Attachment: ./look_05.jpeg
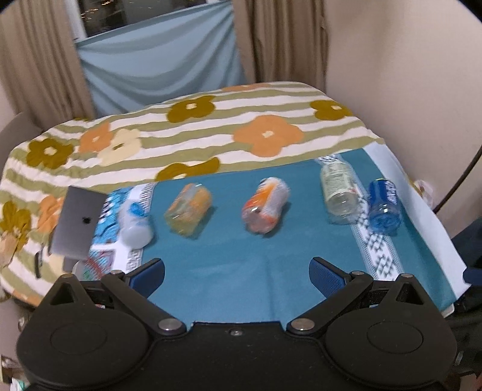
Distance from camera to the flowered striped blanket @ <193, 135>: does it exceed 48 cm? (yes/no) yes
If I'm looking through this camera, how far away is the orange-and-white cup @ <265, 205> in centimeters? 35.3
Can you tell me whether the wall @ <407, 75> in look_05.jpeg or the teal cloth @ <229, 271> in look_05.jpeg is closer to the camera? teal cloth
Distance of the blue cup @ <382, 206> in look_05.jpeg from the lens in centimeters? 32.5
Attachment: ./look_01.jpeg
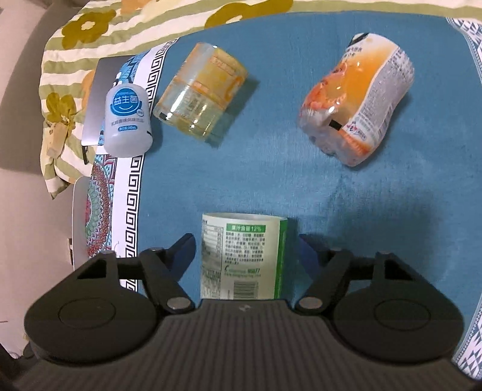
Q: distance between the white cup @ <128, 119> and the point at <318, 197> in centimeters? 20.6
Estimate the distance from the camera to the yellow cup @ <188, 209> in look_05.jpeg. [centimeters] 37.2
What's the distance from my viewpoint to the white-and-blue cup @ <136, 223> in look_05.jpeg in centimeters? 36.3
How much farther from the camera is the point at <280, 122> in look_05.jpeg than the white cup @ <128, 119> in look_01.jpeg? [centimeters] 71.7
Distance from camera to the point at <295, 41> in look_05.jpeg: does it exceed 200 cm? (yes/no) no
